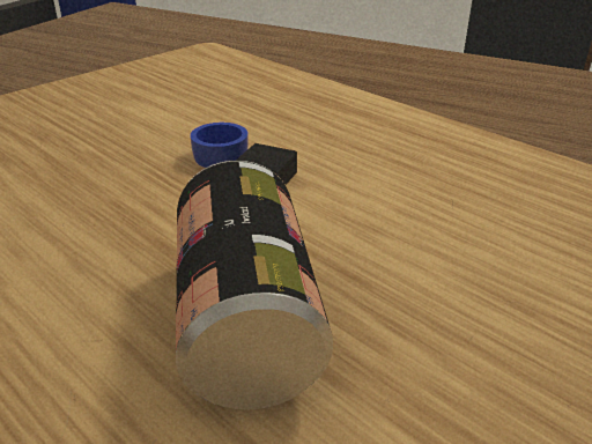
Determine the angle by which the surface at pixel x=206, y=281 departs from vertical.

57 degrees.

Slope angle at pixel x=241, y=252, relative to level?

4 degrees.

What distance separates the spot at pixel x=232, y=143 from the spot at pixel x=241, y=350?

9.3 inches.

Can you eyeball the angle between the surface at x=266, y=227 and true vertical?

71 degrees.

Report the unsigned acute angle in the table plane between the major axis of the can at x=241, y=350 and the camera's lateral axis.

81 degrees.

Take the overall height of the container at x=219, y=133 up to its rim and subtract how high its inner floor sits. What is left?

0.7 inches.

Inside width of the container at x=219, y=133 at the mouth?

1.4 inches.

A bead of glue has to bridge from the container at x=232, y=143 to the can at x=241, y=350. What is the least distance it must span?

4.3 inches.

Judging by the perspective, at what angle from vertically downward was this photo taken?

57 degrees.

